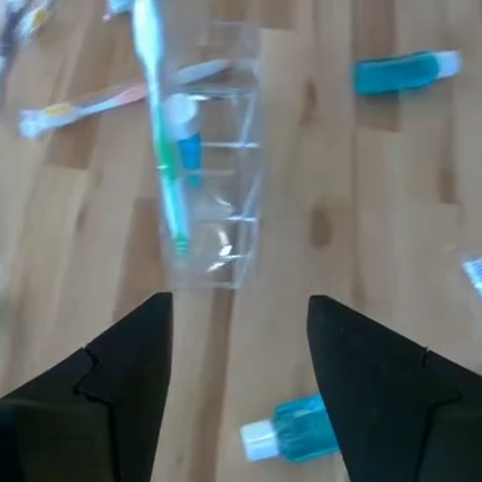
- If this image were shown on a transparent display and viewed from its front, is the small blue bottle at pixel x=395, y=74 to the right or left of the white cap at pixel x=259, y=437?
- right
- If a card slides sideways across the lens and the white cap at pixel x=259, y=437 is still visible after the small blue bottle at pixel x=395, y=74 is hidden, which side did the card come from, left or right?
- right
